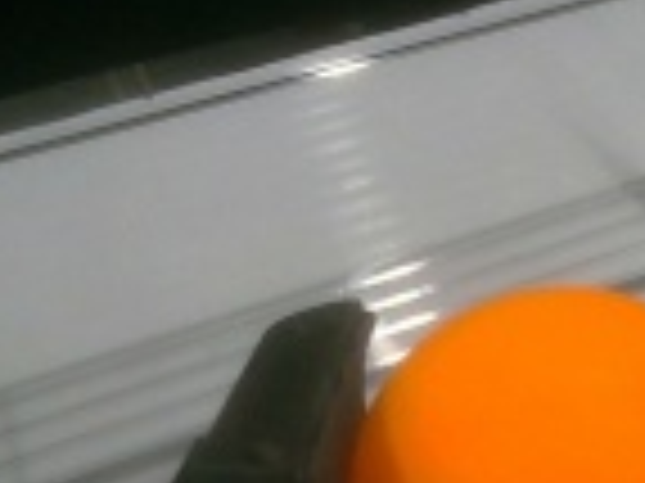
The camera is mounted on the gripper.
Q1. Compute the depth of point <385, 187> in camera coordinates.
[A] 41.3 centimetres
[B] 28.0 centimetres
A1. B

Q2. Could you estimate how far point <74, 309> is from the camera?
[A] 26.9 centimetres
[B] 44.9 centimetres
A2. A

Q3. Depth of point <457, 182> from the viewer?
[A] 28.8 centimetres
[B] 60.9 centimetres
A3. A

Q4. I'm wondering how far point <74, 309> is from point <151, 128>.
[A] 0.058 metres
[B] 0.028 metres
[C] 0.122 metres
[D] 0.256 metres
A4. A

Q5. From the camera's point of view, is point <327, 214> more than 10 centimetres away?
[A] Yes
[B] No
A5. A

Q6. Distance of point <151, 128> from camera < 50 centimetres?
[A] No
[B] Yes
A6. B

